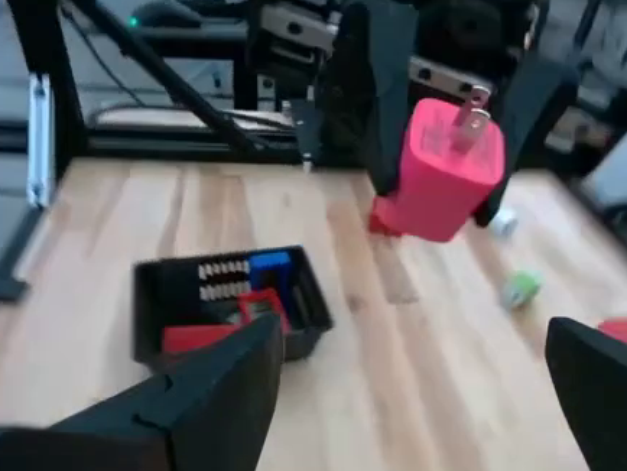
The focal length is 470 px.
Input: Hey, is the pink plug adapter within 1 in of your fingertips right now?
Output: no
